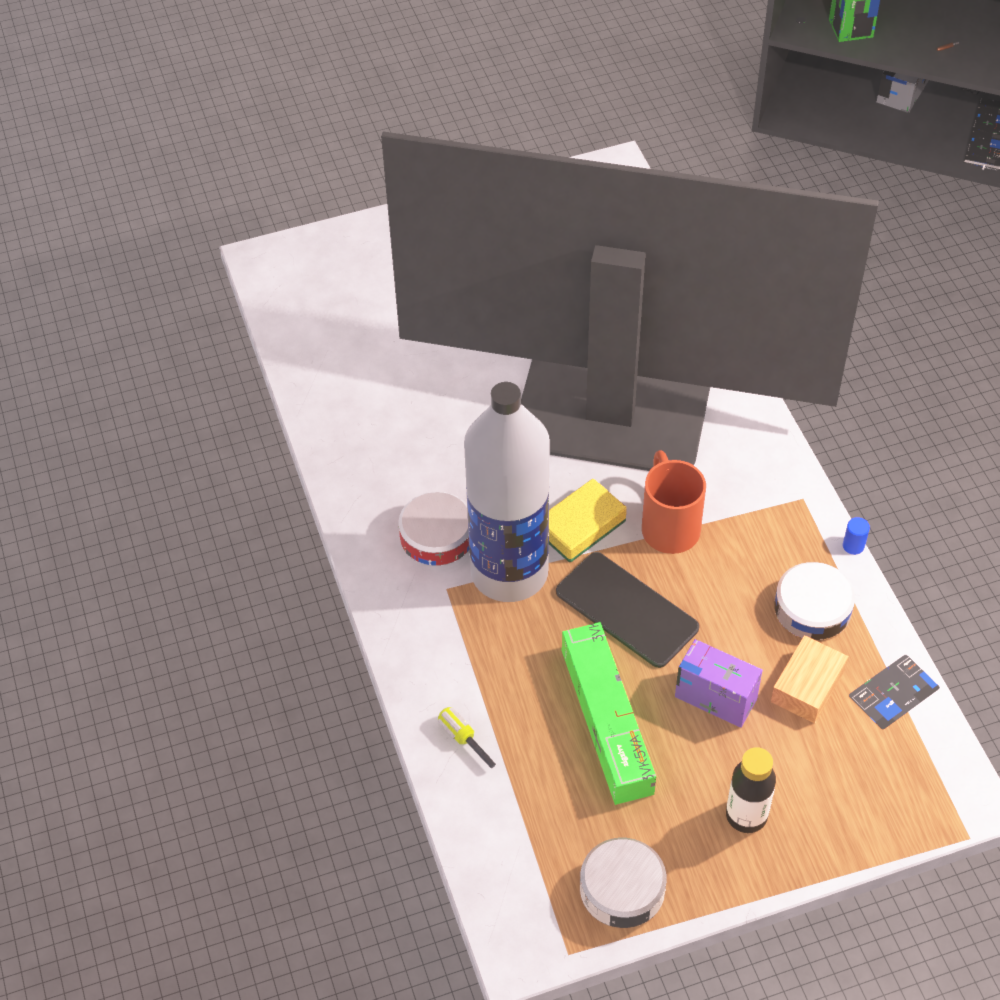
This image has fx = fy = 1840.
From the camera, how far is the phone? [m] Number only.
2.03
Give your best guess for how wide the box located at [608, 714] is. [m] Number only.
0.05
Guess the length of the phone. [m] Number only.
0.15
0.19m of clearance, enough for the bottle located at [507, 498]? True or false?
true
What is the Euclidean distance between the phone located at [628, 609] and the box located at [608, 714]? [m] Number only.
0.16
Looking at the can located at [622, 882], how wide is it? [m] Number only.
0.08
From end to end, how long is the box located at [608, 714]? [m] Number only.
0.20
